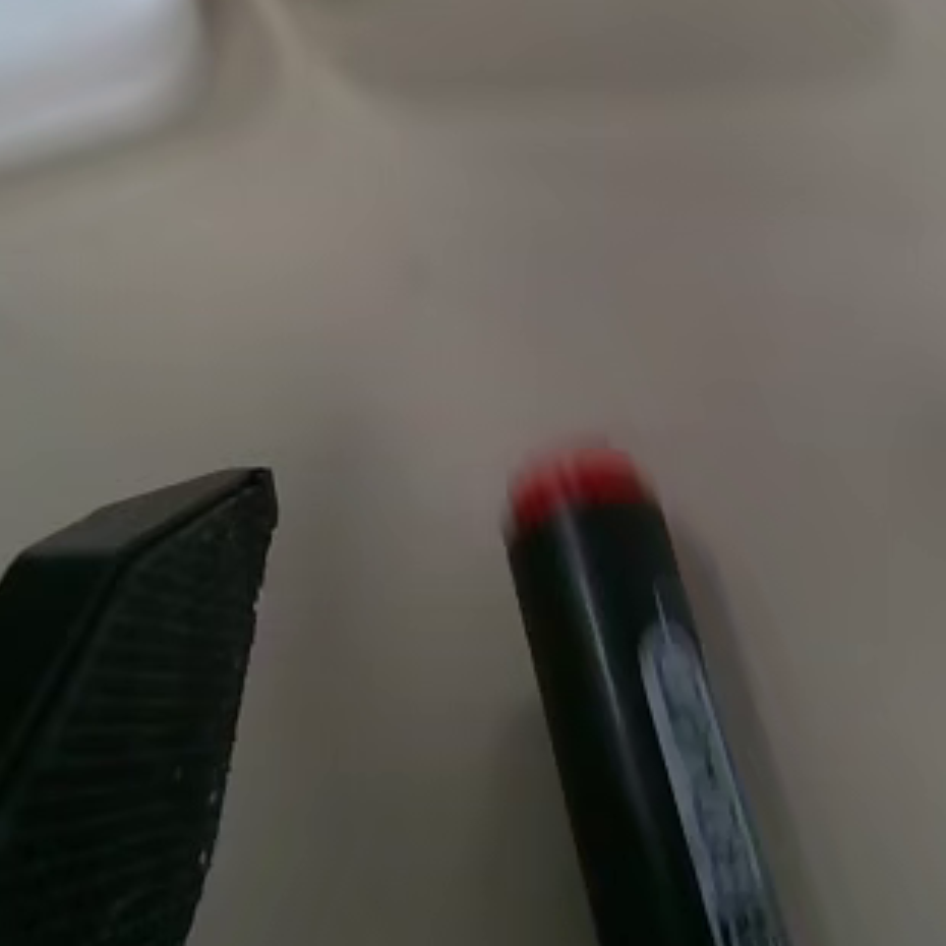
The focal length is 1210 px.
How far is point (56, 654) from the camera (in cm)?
6.5
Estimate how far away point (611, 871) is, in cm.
11.8
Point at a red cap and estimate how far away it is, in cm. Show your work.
Position in the image: (593, 474)
Edges: (512, 500), (636, 469)
Apparent size = √((636 − 512)² + (500 − 469)²) = 128 px
True size ≈ 1.4 cm
Depth = focal length × true size / apparent size = 1210 × 1.4 / 128 = 13.2 cm
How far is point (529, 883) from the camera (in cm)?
12.9
